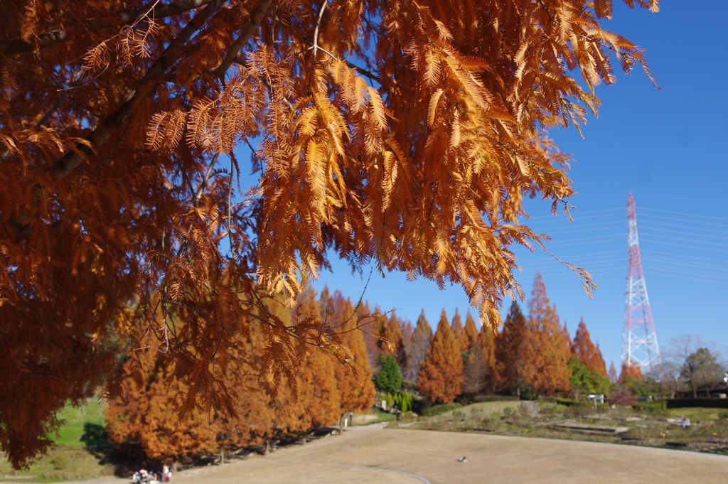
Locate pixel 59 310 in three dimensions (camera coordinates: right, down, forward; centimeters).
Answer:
(-194, 44, 315)

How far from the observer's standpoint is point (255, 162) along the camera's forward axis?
307 cm

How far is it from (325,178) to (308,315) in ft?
2.89

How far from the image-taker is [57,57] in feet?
9.52

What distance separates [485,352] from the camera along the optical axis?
121 feet

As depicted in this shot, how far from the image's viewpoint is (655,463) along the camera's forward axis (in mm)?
13781

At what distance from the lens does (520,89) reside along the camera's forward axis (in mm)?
1919

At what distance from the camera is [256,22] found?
2047 millimetres

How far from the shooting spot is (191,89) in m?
2.30

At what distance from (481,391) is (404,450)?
1873 centimetres

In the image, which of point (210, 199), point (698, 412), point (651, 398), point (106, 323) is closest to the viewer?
point (210, 199)

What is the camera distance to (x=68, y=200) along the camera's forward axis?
1979mm

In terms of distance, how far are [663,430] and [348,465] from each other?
40.2ft

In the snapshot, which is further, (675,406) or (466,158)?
(675,406)

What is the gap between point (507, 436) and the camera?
71.9 feet

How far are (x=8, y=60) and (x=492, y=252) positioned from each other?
2.46 meters

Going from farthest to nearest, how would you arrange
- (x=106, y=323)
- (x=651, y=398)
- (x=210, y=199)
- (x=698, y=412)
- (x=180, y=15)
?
(x=651, y=398), (x=698, y=412), (x=106, y=323), (x=180, y=15), (x=210, y=199)

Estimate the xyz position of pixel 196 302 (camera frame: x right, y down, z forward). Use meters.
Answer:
(-0.87, 0.31, 2.56)

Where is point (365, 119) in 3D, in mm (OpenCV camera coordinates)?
(3, -400, 1616)

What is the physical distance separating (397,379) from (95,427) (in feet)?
67.7

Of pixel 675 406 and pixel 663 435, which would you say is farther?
pixel 675 406

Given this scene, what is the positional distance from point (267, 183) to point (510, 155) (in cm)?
81

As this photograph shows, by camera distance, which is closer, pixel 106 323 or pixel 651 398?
pixel 106 323
